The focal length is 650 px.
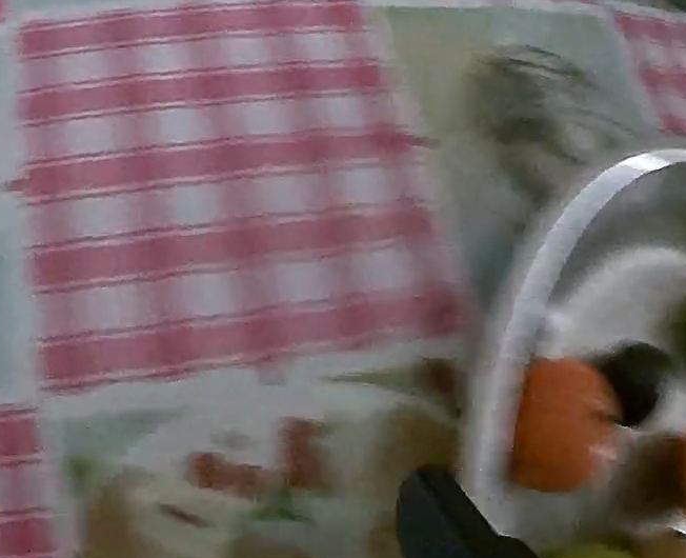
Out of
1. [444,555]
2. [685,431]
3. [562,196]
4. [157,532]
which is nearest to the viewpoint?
[444,555]

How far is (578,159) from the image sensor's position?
232 millimetres

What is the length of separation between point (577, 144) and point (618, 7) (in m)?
0.097

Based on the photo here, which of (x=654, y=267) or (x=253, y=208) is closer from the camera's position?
(x=253, y=208)

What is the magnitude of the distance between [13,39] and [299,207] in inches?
4.33

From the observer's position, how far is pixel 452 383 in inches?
7.50

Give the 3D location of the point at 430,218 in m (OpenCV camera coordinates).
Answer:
(0.028, -0.019, 0.205)

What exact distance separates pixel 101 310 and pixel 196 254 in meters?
0.031

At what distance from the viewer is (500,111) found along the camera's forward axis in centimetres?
22.8

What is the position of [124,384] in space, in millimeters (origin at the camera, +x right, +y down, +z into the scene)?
(-57, 28, 162)

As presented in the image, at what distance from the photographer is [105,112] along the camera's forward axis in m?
0.184

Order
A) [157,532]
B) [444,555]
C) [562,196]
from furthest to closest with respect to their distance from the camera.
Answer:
[562,196] > [157,532] > [444,555]

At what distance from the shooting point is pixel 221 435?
0.546 ft

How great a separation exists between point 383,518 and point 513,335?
0.201ft

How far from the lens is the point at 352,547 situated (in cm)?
16.8

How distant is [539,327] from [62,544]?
150 mm

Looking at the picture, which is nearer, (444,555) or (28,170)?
(444,555)

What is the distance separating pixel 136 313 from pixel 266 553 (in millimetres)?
75

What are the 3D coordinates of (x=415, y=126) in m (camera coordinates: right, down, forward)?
(0.026, -0.050, 0.214)

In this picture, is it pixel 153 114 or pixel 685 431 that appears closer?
pixel 153 114

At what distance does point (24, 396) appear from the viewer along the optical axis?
0.503 feet

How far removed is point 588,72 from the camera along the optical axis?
250 mm

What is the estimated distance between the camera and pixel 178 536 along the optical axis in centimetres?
15.5
